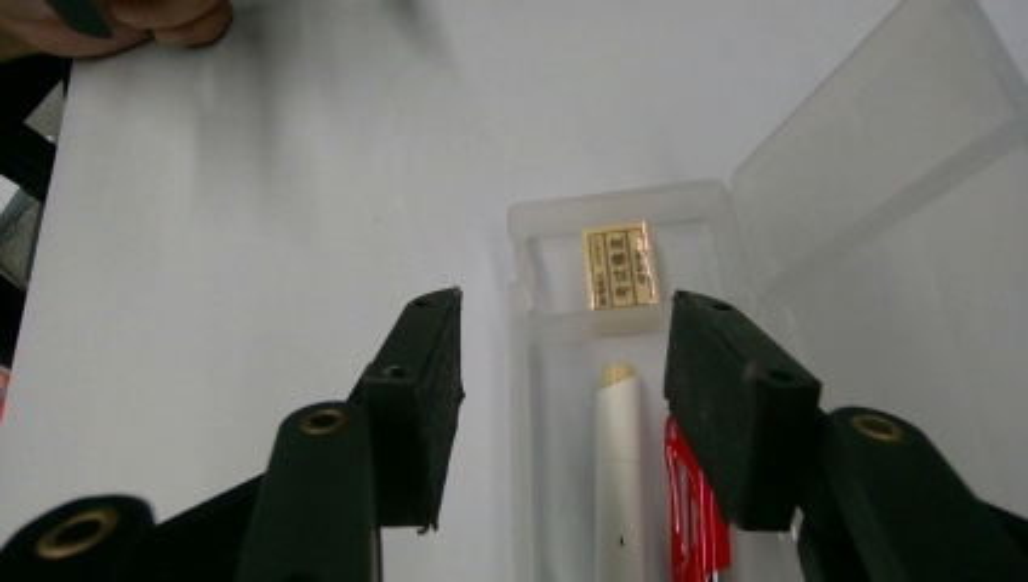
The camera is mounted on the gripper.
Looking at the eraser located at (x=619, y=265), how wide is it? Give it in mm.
I'd put it at 20 mm.
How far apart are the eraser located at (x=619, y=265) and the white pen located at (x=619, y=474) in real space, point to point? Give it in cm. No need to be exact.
It's about 6 cm.
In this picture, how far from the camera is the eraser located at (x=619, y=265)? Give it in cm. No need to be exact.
The depth is 17 cm.
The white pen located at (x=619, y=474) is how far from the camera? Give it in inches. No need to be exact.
Approximately 6 in.
